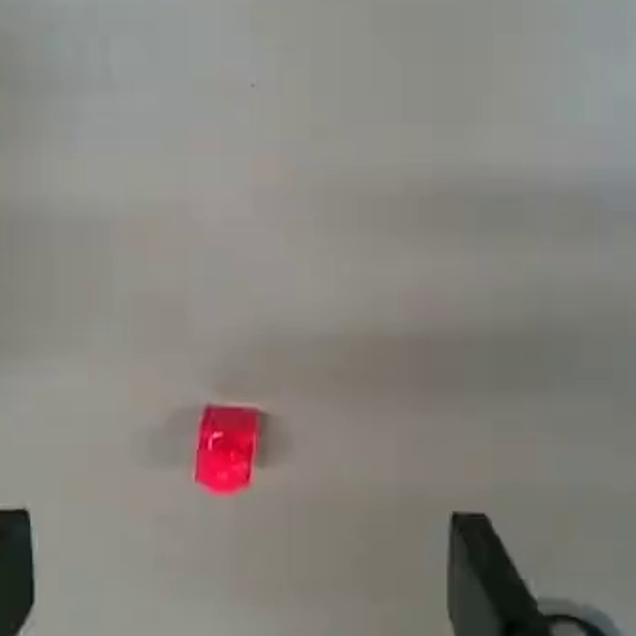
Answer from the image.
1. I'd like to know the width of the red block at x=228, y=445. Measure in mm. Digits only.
32
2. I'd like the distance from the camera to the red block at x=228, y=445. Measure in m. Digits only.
0.398
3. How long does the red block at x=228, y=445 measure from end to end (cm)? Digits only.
4.8
